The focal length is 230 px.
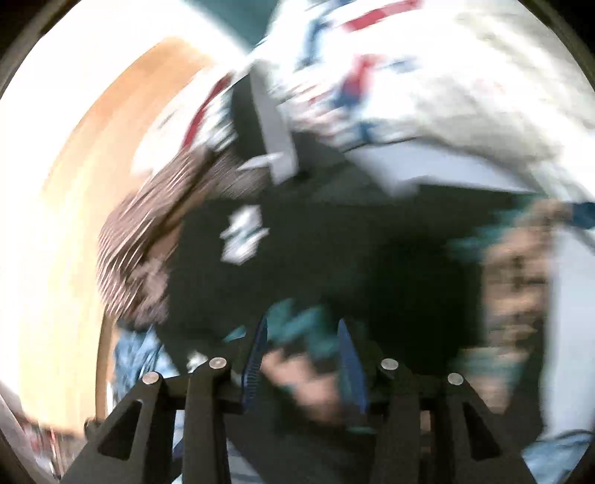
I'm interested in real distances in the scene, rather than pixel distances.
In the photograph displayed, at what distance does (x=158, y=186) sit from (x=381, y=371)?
417mm

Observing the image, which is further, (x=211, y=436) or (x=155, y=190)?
(x=155, y=190)

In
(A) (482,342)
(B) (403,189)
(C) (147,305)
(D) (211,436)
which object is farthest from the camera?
(C) (147,305)

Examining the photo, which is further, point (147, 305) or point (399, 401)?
point (147, 305)

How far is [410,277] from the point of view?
17.7cm

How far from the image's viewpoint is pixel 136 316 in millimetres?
338

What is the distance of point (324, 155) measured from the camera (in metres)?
0.258

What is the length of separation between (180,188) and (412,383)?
401 mm

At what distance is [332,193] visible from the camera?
24.5cm

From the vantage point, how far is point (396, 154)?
0.225m

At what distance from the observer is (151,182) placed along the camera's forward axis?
0.342m

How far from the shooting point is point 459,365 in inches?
5.03

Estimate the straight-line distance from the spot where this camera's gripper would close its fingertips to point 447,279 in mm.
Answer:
129

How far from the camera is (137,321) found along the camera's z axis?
0.339m

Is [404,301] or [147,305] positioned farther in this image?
[147,305]

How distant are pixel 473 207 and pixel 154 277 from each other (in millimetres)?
444

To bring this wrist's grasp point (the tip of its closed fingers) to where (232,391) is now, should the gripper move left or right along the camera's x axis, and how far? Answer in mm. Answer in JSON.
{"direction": "left", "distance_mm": 23}

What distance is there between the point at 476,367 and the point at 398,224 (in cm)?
14.7

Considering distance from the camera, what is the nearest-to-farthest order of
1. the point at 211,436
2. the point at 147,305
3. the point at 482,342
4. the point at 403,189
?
the point at 211,436 → the point at 482,342 → the point at 403,189 → the point at 147,305

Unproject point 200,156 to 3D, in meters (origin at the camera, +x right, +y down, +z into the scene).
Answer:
(-0.173, -0.181, 0.359)

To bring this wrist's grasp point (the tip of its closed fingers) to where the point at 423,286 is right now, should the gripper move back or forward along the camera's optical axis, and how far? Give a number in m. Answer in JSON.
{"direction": "forward", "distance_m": 0.040}

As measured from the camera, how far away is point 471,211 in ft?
0.527

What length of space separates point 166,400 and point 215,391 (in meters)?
0.021

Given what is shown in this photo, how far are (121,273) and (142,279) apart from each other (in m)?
0.052

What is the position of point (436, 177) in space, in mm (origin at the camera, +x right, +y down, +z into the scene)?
(142, -81, 191)

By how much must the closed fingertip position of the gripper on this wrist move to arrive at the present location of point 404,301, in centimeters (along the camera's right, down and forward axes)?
(8.9, 0.1, 4.4)

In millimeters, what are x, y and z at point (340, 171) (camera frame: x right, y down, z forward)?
(52, -100, 251)
